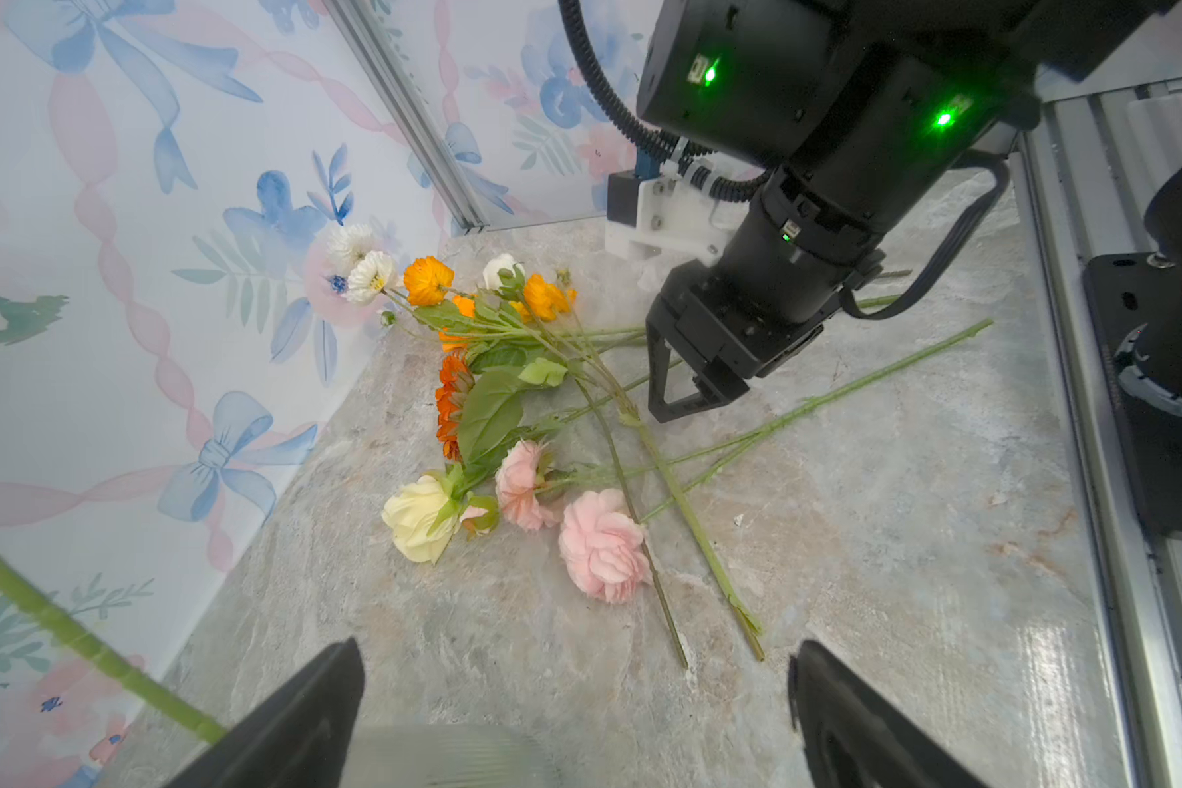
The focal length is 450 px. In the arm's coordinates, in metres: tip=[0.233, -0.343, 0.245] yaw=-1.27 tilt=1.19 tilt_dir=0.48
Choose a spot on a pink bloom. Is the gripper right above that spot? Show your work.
Pink bloom: at (599, 541)
Going straight down, the gripper lands at: (725, 750)
Gap right in the image ≈ -0.053 m
Gap up in the image ≈ 0.109 m
Image right, in the arm's axes = (cos(yaw), sin(yaw)) = (cos(-1.27), sin(-1.27)) = (0.296, -0.955)
Image up, in the arm's axes = (-sin(yaw), cos(yaw)) = (0.955, 0.296)
Move = gap right × image right + gap up × image up = -0.053 × (0.296, -0.955) + 0.109 × (0.955, 0.296) = (0.088, 0.083) m
Target = tip + move = (0.233, -0.343) + (0.088, 0.083) = (0.321, -0.260) m
Distance to move = √(0.088² + 0.083²) = 0.121 m
Lined up (within 0.02 m)? 0.121 ≥ 0.02, so no
